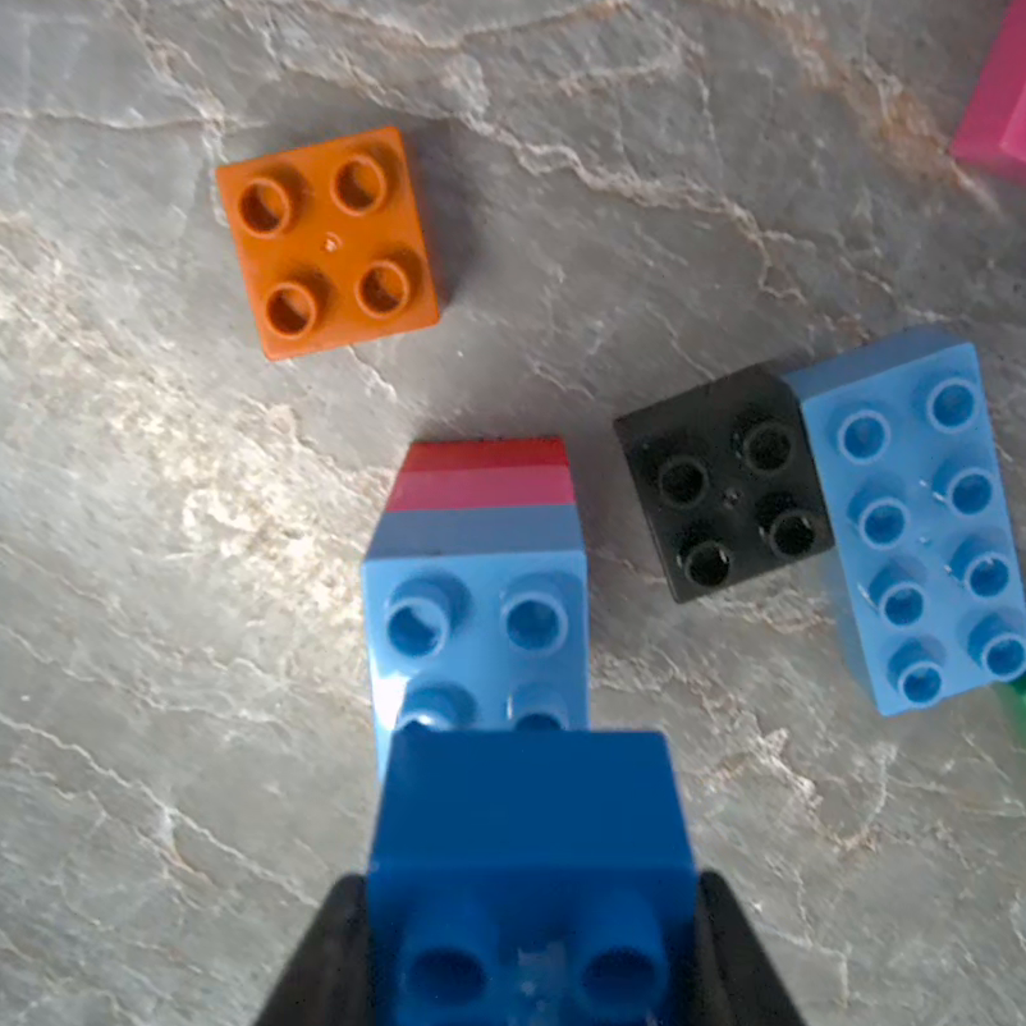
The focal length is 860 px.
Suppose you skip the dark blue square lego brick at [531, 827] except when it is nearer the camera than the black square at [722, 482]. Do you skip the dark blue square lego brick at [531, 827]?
No.

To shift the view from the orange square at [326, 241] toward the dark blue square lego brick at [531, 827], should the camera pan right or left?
Right.

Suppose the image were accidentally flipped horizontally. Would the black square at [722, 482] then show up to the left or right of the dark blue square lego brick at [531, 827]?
Left.

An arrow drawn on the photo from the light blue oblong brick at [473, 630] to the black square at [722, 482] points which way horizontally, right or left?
Right.

